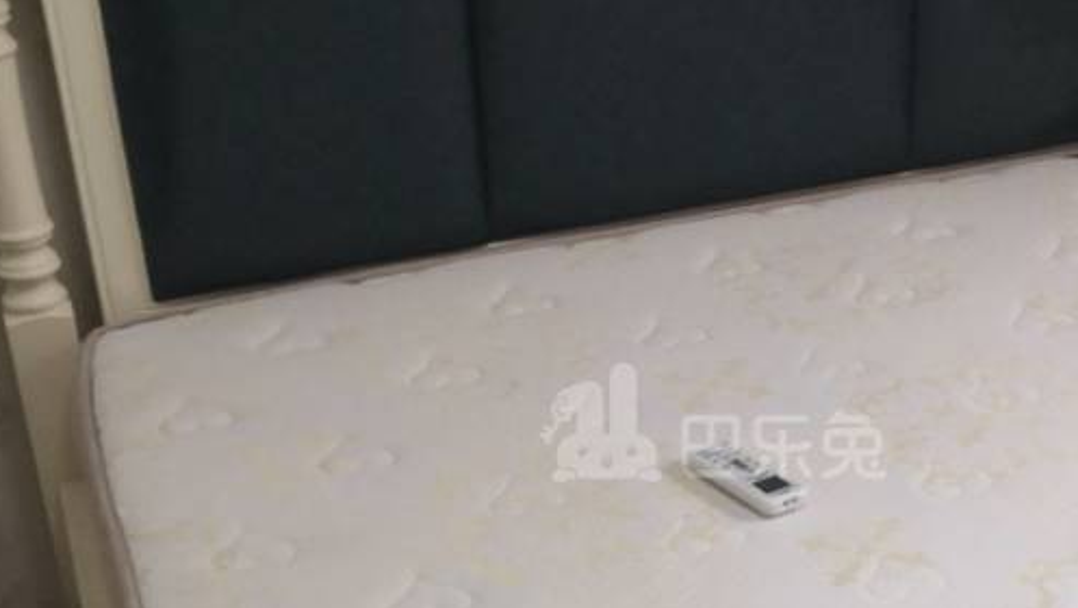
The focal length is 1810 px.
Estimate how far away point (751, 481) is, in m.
1.61
